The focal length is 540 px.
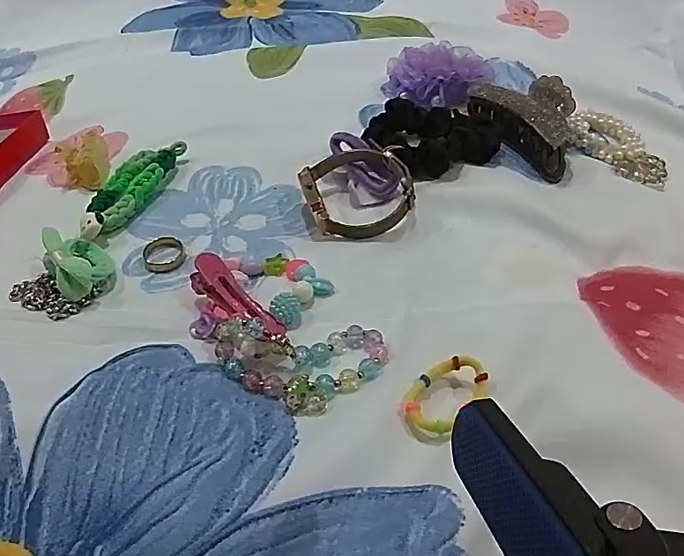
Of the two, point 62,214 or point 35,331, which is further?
point 62,214

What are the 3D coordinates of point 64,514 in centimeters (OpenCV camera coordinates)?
(-8.8, 8.2, 15.2)

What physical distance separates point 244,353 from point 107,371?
56mm

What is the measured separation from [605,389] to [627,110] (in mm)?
291

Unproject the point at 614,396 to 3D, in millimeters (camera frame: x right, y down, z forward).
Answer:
(107, 46, 187)

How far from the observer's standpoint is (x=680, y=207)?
29.0 centimetres

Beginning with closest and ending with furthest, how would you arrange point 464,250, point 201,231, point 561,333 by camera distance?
point 561,333 → point 464,250 → point 201,231

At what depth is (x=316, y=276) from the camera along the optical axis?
257 millimetres

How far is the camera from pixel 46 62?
0.481 metres

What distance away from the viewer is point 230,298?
227 millimetres

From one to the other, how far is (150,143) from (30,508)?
272 millimetres

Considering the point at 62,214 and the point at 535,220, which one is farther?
the point at 62,214

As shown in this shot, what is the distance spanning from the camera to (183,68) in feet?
1.413

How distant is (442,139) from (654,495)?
0.751 feet

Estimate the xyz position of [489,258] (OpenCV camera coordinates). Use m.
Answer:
(0.073, -0.009, 0.262)

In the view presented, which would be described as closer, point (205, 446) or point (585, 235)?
point (205, 446)

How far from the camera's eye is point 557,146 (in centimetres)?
29.7

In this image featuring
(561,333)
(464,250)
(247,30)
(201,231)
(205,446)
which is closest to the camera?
(205,446)

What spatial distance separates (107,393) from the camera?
0.192 metres

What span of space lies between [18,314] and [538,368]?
9.55 inches

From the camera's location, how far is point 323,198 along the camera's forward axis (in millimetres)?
305

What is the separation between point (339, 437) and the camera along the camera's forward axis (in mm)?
185

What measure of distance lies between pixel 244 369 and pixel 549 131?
226 millimetres
